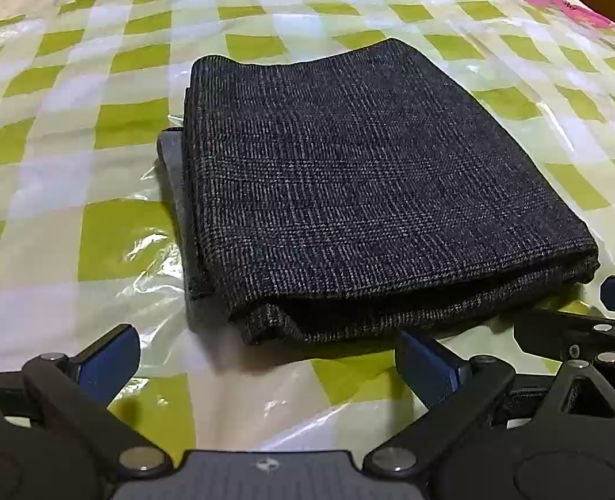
In the real scene, the spot at [324, 268] and the spot at [411, 92] are separated by 17.0cm, point to point.
The z-distance from the camera to the spot at [324, 268] is 17.6cm.
Depth-wise, of the spot at [411, 92] and the spot at [412, 290], the nearer is the spot at [412, 290].
Measured in 3D, the distance from the spot at [393, 206] to the spot at [220, 292] is 9.9cm.
The camera sees the spot at [393, 206] at a depth of 21.8cm.
By my estimate, the spot at [133, 18] is 43.4cm from the camera.
Between the spot at [220, 292] and the spot at [427, 42], the one more in the foreground is the spot at [220, 292].
